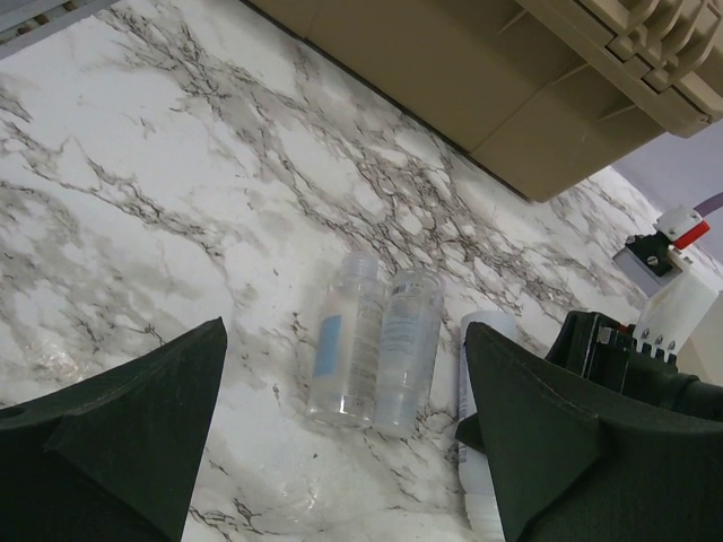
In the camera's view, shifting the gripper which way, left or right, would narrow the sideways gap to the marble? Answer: Left.
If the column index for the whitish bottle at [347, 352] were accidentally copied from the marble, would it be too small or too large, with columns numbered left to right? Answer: Too small.
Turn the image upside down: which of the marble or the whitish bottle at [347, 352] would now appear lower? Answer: The marble.
